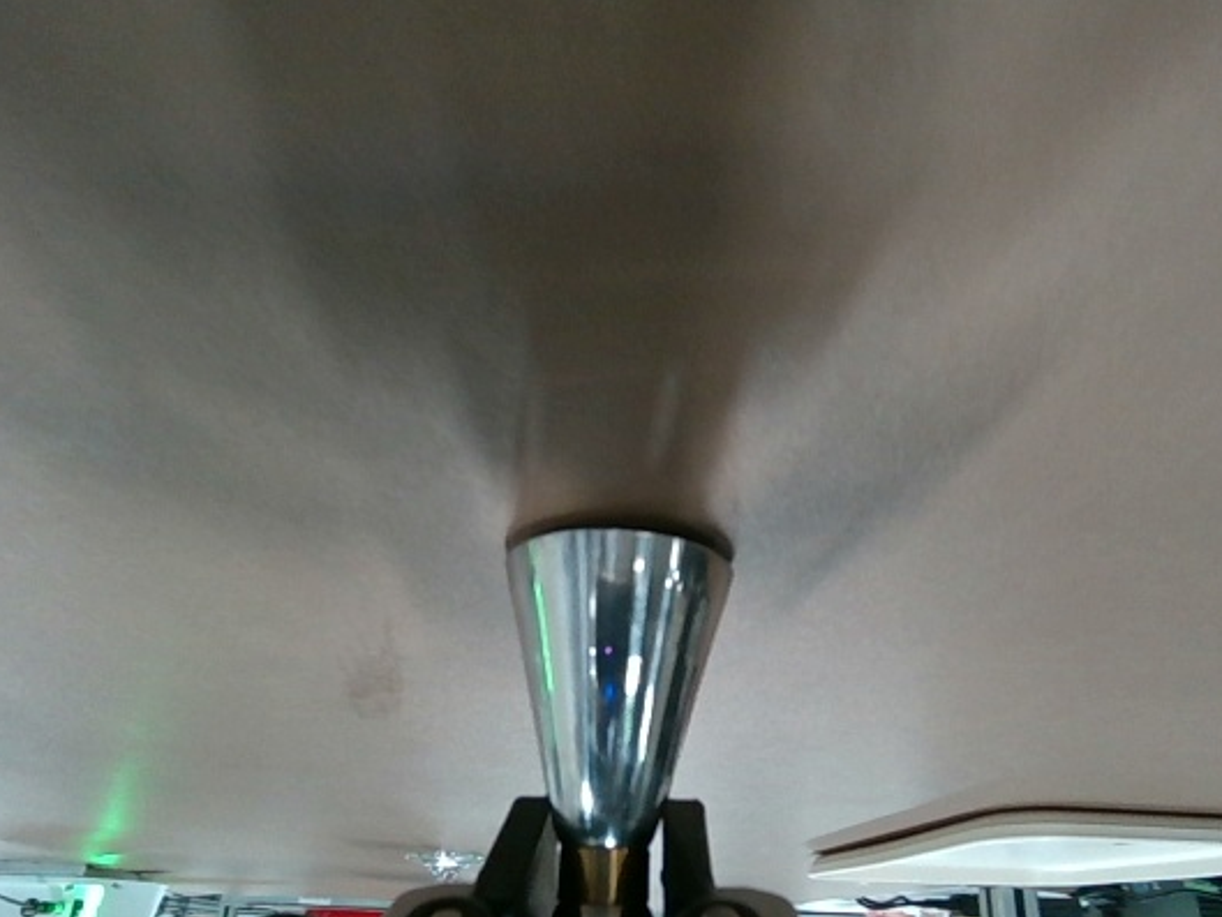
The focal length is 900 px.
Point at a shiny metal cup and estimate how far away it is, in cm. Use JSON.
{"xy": [615, 604], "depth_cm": 14.1}
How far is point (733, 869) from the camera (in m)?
0.771
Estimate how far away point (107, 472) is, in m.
0.136
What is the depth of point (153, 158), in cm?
8.1
